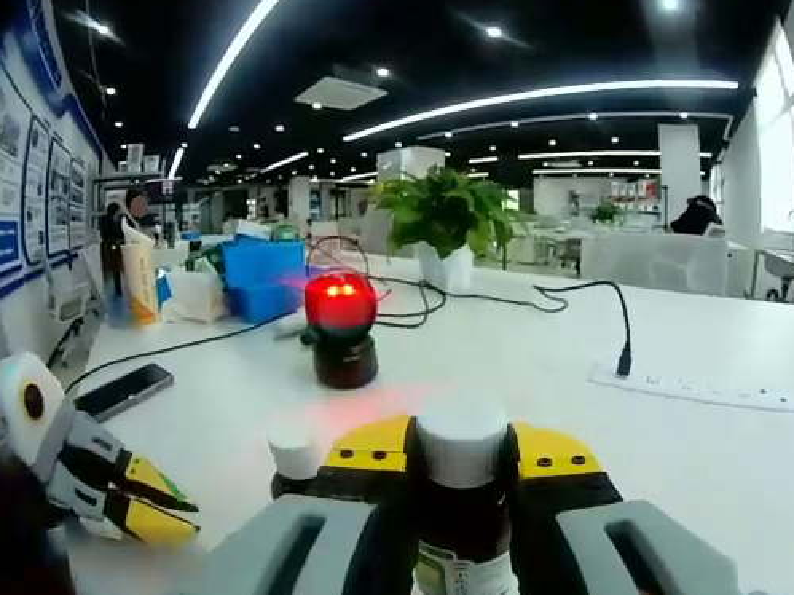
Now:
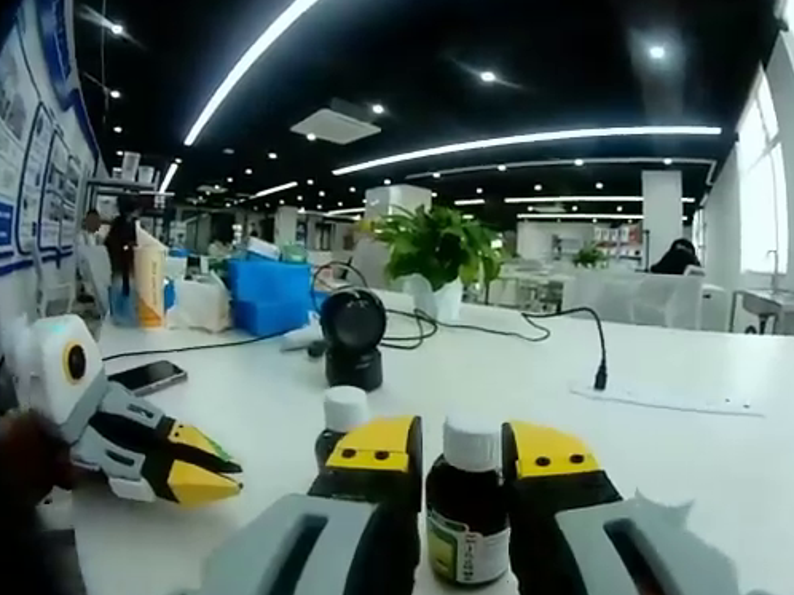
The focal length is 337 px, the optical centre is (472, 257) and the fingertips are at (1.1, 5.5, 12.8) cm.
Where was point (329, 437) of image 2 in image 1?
[280, 478]
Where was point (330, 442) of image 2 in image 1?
[283, 483]
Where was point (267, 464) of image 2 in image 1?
[242, 483]
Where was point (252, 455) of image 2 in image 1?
[229, 471]
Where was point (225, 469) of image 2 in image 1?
[181, 509]
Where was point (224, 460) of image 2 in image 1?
[177, 499]
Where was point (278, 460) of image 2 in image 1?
[254, 477]
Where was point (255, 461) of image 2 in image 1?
[232, 477]
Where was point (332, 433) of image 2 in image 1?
[282, 479]
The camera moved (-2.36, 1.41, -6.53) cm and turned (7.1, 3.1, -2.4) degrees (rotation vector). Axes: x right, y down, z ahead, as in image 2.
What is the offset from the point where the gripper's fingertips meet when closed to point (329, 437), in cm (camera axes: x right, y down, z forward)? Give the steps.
Same point in image 1: (280, 478)
Lens distortion: too large to triangulate
Depth ≈ 17.6 cm
Right of the camera ≈ -9.0 cm
Down from the camera ≈ 11.3 cm
Offset = (right, down, depth) - fingertips = (-9.0, 11.3, 17.6) - (1.1, 5.5, 12.8) = (-10.1, 5.8, 4.8) cm
Between the fingers? no
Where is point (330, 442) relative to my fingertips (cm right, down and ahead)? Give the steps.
Same point in image 1: (283, 483)
Lens distortion: too large to triangulate
Depth ≈ 17.5 cm
Right of the camera ≈ -8.9 cm
Down from the camera ≈ 11.6 cm
Offset = (right, down, depth) - fingertips = (-8.9, 11.6, 17.5) - (1.1, 5.5, 12.8) = (-10.0, 6.1, 4.7) cm
Between the fingers? no
